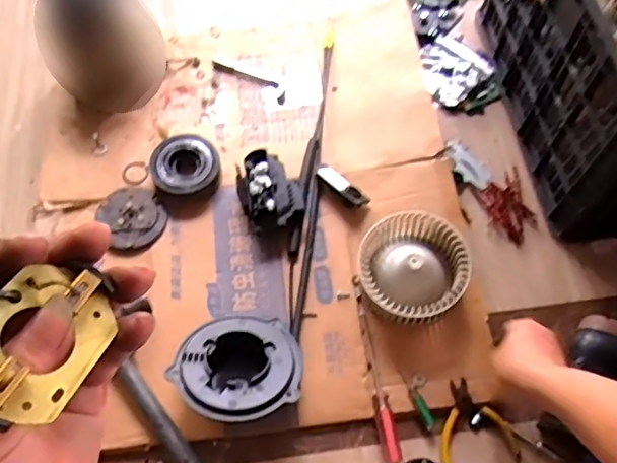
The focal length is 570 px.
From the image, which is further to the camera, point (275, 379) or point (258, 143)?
point (258, 143)

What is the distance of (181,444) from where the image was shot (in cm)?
70.9

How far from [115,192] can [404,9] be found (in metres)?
0.586

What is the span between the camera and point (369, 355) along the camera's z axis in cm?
77.4

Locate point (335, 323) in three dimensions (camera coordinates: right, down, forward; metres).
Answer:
(0.037, 0.127, 0.793)

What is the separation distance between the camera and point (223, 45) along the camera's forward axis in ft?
3.330

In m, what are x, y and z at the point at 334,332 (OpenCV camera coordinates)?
(0.035, 0.138, 0.786)

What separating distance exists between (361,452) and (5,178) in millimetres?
711

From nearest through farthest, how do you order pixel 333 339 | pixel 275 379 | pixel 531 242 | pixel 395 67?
pixel 275 379 → pixel 333 339 → pixel 531 242 → pixel 395 67

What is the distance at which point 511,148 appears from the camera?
95.2 cm

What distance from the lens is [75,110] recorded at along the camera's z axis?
0.953m

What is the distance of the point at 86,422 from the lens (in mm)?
256

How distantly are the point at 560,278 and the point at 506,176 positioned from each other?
18.5 cm

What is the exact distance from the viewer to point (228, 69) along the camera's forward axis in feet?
3.248

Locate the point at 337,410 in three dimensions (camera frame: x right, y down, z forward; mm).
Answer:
(38, 235, 753)

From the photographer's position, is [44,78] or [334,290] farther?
[44,78]

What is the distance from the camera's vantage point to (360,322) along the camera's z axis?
0.796m

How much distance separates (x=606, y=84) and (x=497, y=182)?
28.1cm

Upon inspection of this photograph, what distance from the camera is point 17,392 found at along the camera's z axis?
0.663 feet

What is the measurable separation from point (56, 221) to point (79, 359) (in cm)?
72.0

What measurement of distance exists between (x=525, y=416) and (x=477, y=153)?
0.425 meters

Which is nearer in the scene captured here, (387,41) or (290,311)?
(290,311)

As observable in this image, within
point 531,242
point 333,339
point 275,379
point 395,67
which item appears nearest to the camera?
point 275,379
